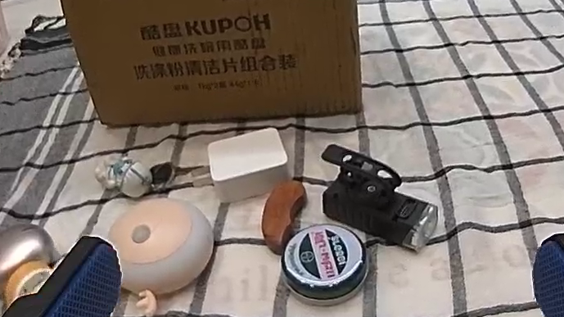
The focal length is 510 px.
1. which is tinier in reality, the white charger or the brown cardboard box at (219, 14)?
white charger
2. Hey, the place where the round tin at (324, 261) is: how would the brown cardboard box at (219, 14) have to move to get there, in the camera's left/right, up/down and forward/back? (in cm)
right 7.7, down 15.3, back 8.9
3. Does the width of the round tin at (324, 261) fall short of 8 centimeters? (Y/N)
Y.
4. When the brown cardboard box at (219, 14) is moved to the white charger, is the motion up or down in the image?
down
